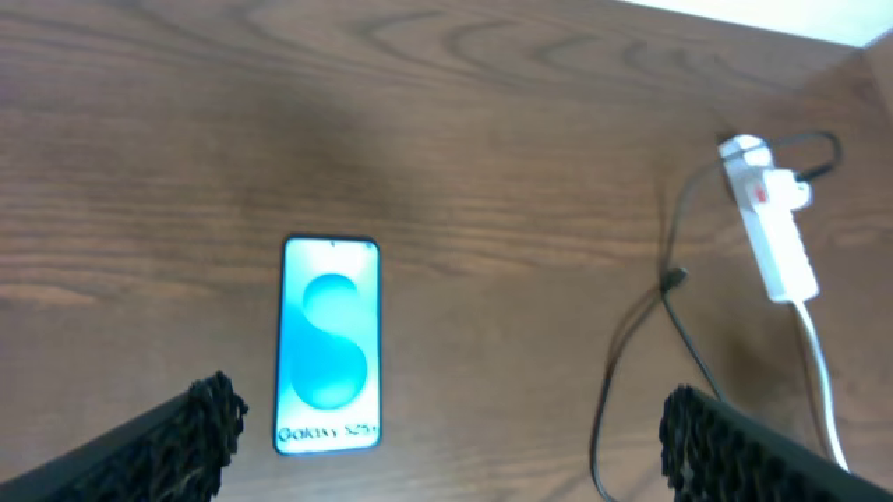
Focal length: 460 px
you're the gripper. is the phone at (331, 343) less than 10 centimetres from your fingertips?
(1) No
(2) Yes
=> (1)
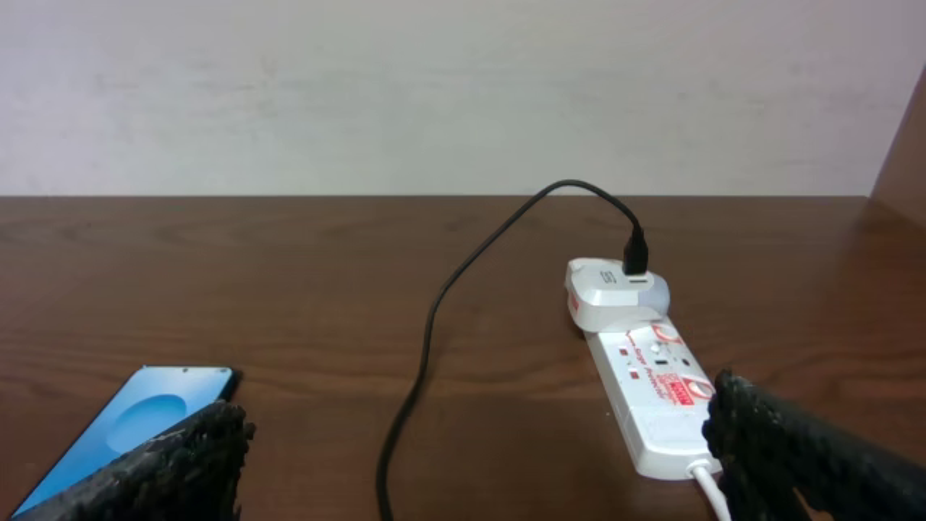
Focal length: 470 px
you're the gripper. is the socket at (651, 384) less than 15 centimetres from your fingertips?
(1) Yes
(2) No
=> (2)
